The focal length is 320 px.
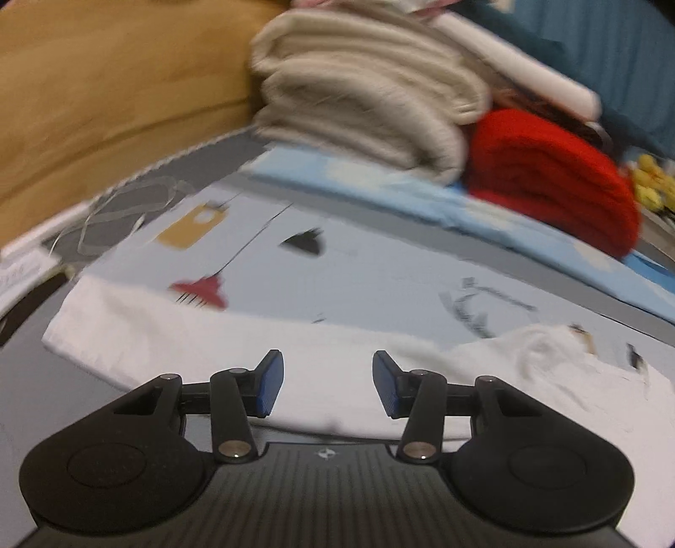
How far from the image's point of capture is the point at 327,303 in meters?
0.36

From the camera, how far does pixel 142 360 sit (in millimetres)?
254

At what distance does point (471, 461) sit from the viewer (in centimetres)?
5.4

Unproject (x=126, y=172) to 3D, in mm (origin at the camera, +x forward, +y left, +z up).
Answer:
(514, 414, 226)

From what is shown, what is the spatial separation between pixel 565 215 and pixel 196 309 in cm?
81.4

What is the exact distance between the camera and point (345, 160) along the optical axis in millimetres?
667

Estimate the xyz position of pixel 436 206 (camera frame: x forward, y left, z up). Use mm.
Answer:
(567, -204, 147)

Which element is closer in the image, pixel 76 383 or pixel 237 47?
pixel 76 383

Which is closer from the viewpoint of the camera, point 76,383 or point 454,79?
point 76,383

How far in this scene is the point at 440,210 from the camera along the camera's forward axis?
1.832 ft

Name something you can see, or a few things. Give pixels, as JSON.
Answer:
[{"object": "white cable", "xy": [122, 211]}]

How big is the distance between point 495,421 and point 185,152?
77.9 cm

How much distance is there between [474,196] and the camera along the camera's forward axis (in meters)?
0.67

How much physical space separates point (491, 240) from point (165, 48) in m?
0.76

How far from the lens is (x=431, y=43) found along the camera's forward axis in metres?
0.55

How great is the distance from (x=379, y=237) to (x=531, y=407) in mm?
427

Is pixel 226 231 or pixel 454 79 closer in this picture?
pixel 226 231

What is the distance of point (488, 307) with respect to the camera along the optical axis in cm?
39.5
